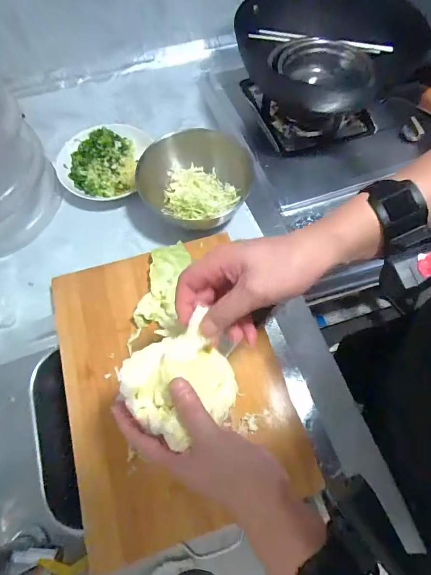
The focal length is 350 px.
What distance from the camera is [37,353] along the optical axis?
1.679 feet

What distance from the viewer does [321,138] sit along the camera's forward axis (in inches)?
26.89

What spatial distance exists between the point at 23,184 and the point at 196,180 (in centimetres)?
28.5

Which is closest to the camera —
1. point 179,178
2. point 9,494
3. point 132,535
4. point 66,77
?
point 132,535

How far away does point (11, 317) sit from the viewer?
525 mm

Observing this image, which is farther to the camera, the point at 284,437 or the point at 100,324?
the point at 100,324

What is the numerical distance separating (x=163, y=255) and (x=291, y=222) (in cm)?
23.6

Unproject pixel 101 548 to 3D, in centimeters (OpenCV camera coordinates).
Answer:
(-11.9, 27.2, 36.5)

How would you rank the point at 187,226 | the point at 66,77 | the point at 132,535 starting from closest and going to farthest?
1. the point at 132,535
2. the point at 187,226
3. the point at 66,77

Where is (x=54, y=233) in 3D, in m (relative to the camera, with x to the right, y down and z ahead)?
(-0.271, -0.092, 0.590)

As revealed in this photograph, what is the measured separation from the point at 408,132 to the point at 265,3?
1.149ft

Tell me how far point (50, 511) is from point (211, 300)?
0.333 meters

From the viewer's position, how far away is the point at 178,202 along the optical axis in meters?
0.594

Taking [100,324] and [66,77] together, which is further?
[66,77]

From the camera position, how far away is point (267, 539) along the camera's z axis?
252 millimetres

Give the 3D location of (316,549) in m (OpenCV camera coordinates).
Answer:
(0.071, 0.183, 0.246)

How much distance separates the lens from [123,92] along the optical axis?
2.328ft

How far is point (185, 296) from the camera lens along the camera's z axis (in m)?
0.320

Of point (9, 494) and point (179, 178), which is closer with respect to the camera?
point (9, 494)

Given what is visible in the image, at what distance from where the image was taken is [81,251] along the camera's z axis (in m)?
0.594

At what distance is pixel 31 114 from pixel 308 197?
0.526 meters

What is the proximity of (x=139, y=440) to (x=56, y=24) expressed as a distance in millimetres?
786

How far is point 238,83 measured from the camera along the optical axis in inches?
29.68
